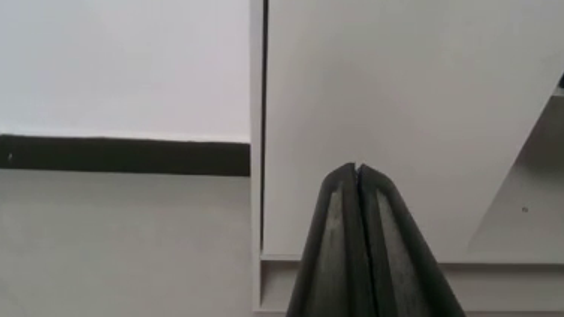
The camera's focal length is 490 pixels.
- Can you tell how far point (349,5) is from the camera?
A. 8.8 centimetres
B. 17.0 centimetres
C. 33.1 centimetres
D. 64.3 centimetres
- C
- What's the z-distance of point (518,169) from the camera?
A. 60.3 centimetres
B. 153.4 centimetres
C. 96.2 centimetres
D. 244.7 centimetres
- A
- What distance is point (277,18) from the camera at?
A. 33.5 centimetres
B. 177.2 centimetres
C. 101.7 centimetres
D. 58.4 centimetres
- A
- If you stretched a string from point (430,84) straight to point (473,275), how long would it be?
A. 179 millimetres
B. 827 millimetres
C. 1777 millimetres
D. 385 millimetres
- D
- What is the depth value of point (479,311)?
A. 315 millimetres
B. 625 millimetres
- B
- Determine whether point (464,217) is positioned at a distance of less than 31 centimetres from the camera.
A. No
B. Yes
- A
